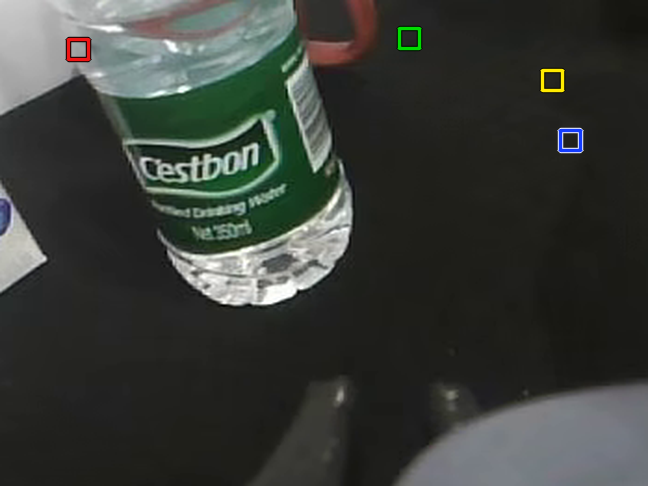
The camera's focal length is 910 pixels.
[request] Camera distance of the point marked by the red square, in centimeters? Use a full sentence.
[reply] The distance from the camera to the point marked by the red square is 23.4 centimetres.
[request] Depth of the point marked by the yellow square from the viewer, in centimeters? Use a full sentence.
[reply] The z-distance from the camera to the point marked by the yellow square is 32.5 centimetres.
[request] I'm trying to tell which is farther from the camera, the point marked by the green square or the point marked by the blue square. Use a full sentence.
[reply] Of the two, the point marked by the green square and the point marked by the blue square, the farther is the point marked by the green square.
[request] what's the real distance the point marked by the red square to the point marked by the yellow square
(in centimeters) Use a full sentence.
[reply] In the real scene, the point marked by the red square and the point marked by the yellow square are separated by 17.1 centimetres, point to point.
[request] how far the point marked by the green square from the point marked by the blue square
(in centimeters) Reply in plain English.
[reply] Straight-line distance, the point marked by the green square to the point marked by the blue square: 10.7 centimetres.
